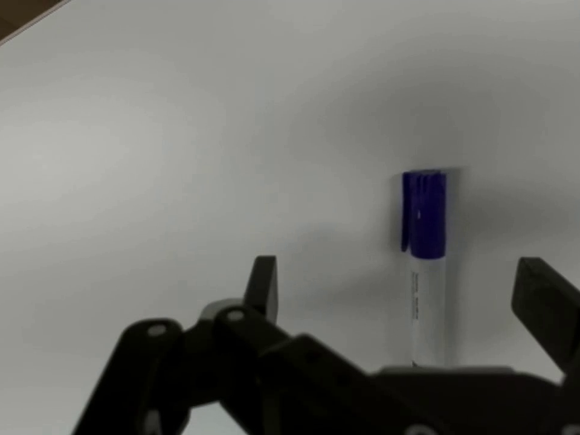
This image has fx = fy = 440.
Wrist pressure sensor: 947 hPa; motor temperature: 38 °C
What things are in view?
A marker with a blue-purple cap, a pale surface, a black gripper and a bit of brown in the top left corner are in view.
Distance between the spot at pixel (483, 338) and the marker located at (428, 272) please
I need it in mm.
47mm
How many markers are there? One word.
One
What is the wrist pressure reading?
The wrist pressure reading is 947 hPa.
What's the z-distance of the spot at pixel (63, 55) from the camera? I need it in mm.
218mm
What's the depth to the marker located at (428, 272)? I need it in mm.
203mm
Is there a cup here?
No, there is no cup in view.
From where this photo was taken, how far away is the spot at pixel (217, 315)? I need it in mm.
117mm
